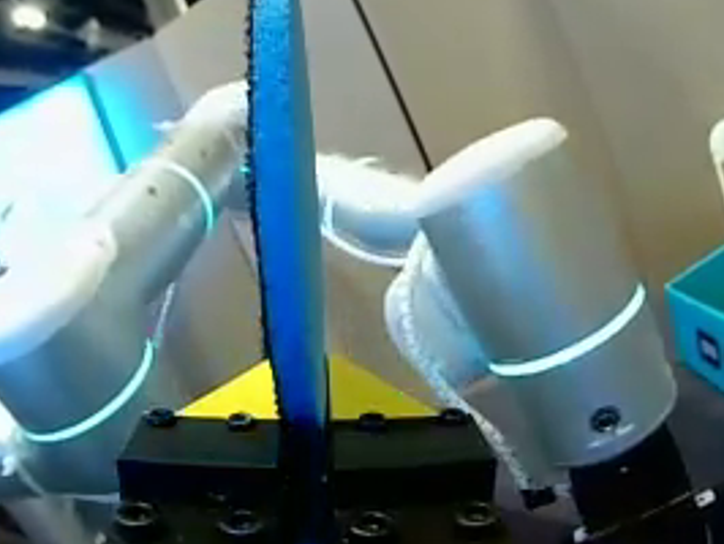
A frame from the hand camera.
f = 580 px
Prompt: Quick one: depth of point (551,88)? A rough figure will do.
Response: Estimated at 1.8 m.

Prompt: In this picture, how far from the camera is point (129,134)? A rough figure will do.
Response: Its depth is about 1.9 m.

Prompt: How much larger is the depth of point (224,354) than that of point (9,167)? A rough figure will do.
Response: Close to 0.4 m.

